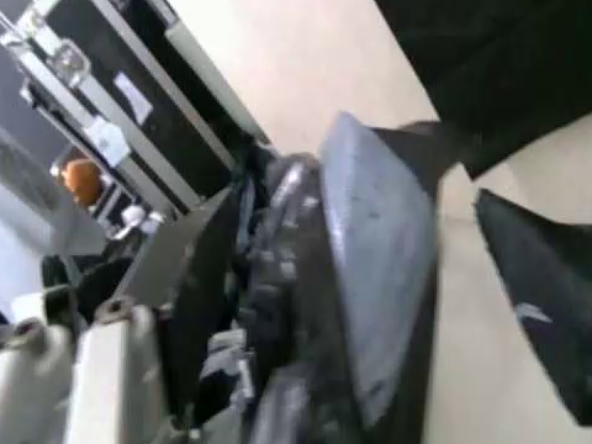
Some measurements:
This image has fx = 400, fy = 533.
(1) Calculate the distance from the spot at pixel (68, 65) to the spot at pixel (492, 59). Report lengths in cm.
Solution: 107.4 cm
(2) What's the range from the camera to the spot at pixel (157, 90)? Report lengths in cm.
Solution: 116.4 cm
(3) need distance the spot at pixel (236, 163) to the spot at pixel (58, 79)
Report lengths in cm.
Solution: 50.9 cm
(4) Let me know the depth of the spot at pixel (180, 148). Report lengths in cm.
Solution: 121.1 cm
